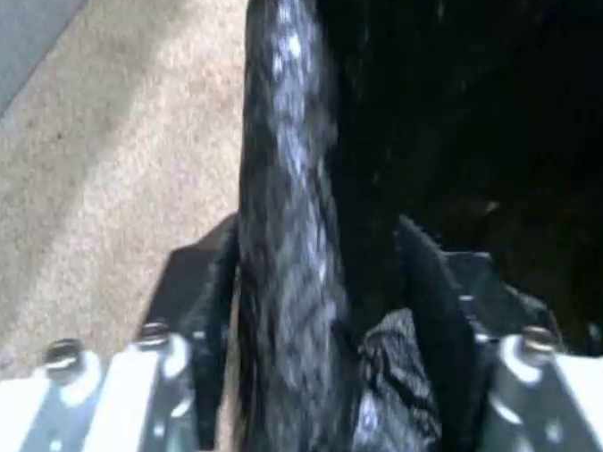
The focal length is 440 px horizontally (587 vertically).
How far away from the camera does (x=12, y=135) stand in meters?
0.390

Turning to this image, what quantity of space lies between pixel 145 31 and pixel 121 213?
0.493 feet

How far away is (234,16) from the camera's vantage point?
0.447 metres

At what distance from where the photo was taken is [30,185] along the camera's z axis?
0.379m

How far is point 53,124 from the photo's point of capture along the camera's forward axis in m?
0.398

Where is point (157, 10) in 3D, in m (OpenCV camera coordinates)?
(-0.147, -0.164, 0.445)

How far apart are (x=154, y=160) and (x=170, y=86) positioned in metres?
0.062

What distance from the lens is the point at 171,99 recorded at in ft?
1.363

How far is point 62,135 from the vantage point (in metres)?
0.396

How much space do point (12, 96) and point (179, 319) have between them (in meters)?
0.398

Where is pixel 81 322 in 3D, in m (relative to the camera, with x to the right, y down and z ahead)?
(-0.180, 0.059, 0.347)

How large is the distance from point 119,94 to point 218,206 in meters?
0.133

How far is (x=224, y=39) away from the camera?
43.8 centimetres

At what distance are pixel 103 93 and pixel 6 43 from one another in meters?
0.081

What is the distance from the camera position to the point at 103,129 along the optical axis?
40.1 cm

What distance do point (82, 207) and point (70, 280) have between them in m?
0.050

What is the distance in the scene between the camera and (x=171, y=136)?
15.88 inches

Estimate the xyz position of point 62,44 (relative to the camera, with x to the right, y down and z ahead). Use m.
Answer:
(-0.234, -0.133, 0.423)
